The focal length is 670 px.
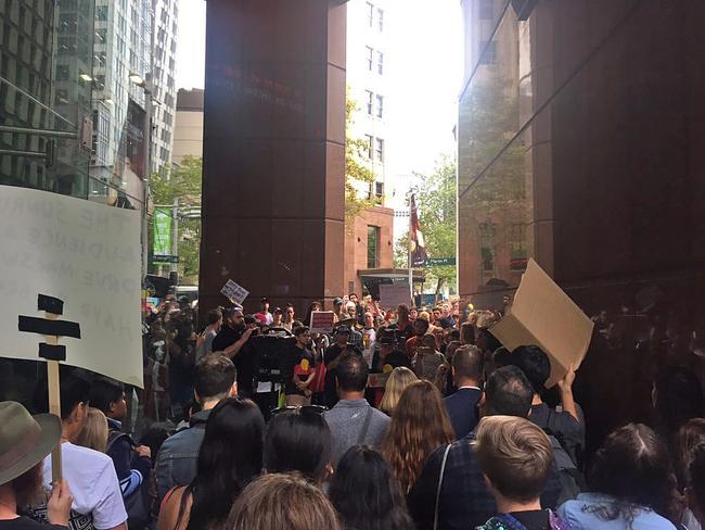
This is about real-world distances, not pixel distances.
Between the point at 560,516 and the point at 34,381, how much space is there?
7763mm

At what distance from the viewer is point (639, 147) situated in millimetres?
5516

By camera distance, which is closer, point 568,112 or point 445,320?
point 568,112

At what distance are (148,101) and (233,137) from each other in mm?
5289

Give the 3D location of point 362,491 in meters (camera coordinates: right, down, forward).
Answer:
(0.04, 0.89, 2.62)

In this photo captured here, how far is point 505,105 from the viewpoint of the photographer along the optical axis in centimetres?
1084

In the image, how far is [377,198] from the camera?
47.9 meters

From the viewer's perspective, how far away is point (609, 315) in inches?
243

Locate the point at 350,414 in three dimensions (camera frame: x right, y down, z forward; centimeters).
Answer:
(-1, 92, 410)

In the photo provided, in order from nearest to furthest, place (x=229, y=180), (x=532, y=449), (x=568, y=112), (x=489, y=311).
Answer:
1. (x=532, y=449)
2. (x=568, y=112)
3. (x=489, y=311)
4. (x=229, y=180)

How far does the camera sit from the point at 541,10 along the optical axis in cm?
850

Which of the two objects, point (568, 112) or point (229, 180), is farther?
point (229, 180)

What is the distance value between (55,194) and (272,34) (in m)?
15.4

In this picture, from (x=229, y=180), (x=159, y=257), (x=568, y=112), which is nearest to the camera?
(x=568, y=112)

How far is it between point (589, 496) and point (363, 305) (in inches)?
724

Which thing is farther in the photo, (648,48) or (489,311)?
(489,311)

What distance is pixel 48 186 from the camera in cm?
1091

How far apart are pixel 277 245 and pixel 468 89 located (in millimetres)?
5940

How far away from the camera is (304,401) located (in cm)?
838

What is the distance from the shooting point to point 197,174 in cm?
4919

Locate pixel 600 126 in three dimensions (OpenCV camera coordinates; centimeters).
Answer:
(236, -131, 636)

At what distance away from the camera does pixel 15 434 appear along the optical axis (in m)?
2.19

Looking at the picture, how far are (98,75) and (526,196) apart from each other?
9.94m
